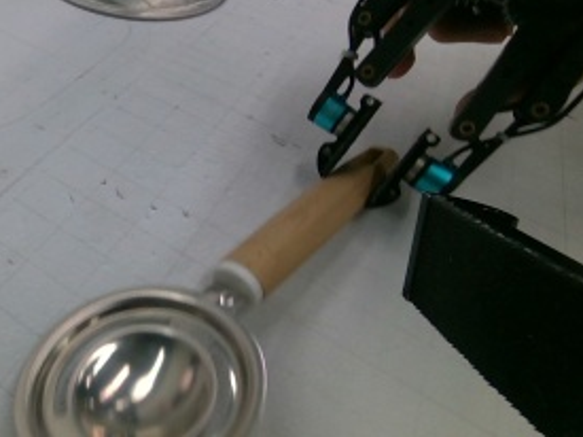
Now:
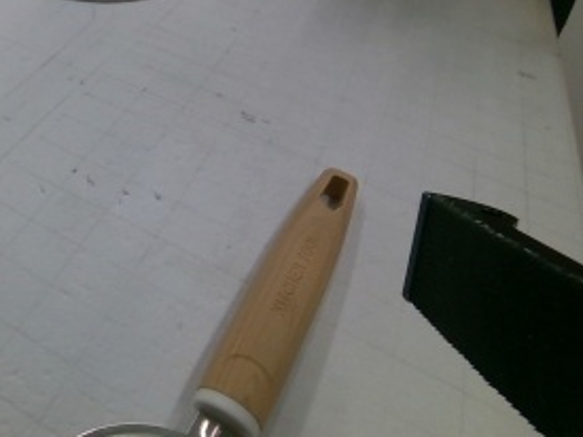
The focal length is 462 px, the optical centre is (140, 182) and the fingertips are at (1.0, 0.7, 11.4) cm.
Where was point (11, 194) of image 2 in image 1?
[41, 201]
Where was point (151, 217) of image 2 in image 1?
[178, 233]
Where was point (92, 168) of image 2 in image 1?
[121, 181]
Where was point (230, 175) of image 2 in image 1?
[258, 196]
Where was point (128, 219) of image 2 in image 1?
[155, 234]
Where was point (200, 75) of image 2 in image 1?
[232, 96]
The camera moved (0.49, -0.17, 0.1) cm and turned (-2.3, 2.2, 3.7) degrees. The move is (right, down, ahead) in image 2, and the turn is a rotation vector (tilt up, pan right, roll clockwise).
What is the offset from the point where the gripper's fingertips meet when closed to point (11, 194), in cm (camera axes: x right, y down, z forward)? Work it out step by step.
Same point in image 1: (41, 201)
Lens distortion: small
Without the rotation = (41, 201) rotated by (2.3, -2.2, -3.7) degrees = (23, 190)
Shift in x = 23 - 11 = 12 px
Pixels from centre = 23 - 140 = -117 px
Depth = (focal length * move right - pixels from centre * move ahead) / shift = (462 * 0.49 - (-117) * 0.1) / 12 = (226.38 - (-11.7)) / 12 = 238.08 / 12 = 19.8 cm
Right of the camera = (x - centre x) * depth / focal length = (11 - 140) * 19.8 / 462 = -5.5 cm
Down from the camera = (y - centre y) * depth / focal length = (194 - 182) * 19.8 / 462 = 0.5 cm
Offset = (right, down, depth) - fingertips = (-5.5, 0.5, 19.8) - (1.0, 0.7, 11.4) = (-6.5, -0.2, 8.4) cm
If I closed now, would that point be between the fingertips? no
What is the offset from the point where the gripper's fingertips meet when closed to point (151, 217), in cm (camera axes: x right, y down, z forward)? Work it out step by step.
Same point in image 1: (178, 233)
Lens distortion: small
Without the rotation = (178, 233) rotated by (2.3, -2.2, -3.7) degrees = (163, 212)
Shift in x = 163 - 151 = 12 px
Pixels from centre = 163 - 140 = 23 px
Depth = (focal length * move right - pixels from centre * move ahead) / shift = (462 * 0.49 - 23 * 0.1) / 12 = (226.38 - 2.3) / 12 = 224.08 / 12 = 18.7 cm
Right of the camera = (x - centre x) * depth / focal length = (151 - 140) * 18.7 / 462 = 0.4 cm
Down from the camera = (y - centre y) * depth / focal length = (217 - 182) * 18.7 / 462 = 1.4 cm
Offset = (right, down, depth) - fingertips = (0.4, 1.4, 18.7) - (1.0, 0.7, 11.4) = (-0.6, 0.7, 7.3) cm
If I closed now, would that point be between the fingertips? no
